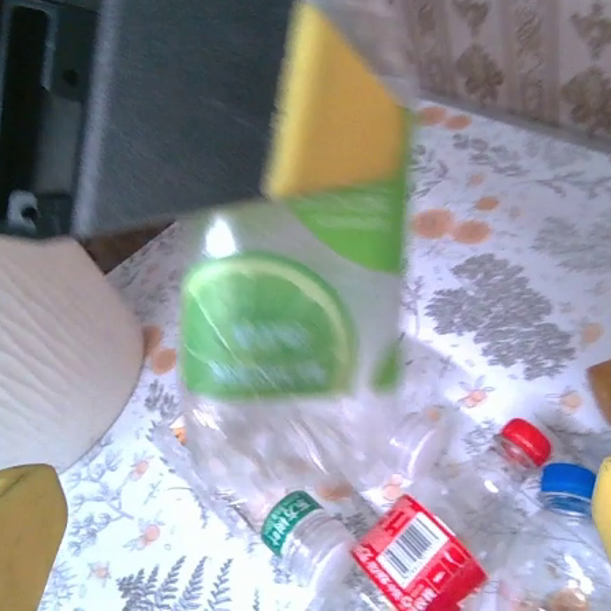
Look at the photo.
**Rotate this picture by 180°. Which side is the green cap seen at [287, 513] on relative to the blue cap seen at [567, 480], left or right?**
right

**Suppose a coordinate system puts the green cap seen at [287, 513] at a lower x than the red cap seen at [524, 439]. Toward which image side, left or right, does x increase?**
right

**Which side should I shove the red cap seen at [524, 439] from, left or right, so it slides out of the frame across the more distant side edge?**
right

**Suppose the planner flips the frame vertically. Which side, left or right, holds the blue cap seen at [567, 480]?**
right

